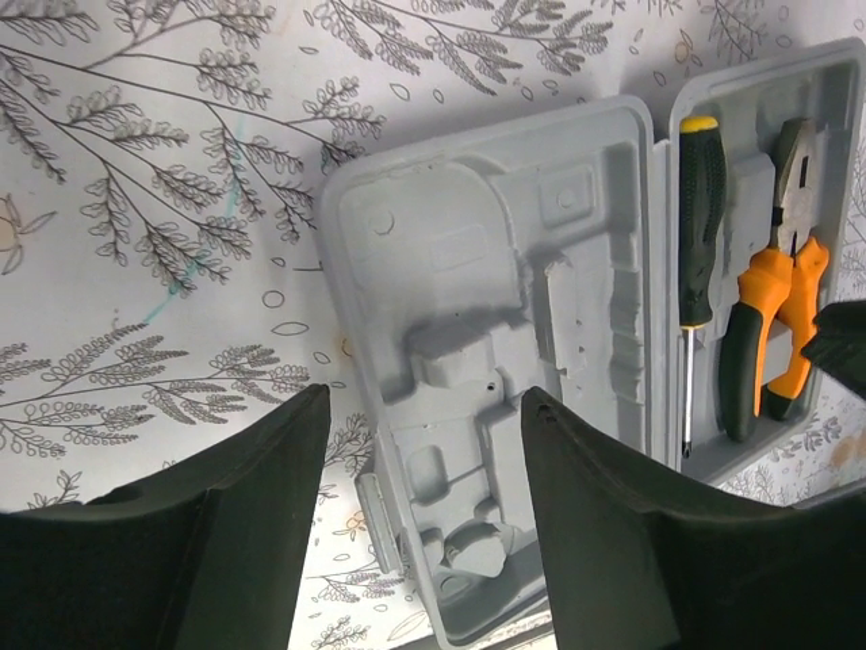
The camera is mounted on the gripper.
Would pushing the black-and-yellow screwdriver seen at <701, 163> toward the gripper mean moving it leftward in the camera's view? yes
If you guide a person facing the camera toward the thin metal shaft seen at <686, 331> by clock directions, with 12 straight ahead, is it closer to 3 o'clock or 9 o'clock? 9 o'clock
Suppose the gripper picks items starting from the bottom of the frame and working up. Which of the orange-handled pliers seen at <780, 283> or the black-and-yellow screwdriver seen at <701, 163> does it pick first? the orange-handled pliers
